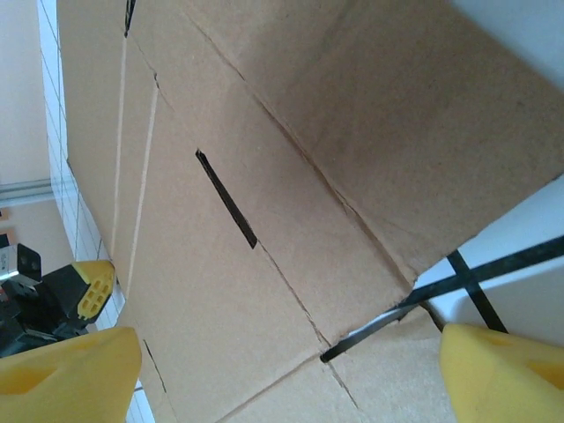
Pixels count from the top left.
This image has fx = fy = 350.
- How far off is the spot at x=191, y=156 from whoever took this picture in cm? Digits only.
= 19.4
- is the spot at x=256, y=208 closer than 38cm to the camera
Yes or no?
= Yes
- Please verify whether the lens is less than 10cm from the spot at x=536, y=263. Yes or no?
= Yes
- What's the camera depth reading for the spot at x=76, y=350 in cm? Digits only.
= 7.6
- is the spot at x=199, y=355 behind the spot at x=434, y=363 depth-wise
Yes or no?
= Yes
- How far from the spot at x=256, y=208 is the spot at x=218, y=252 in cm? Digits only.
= 5.1
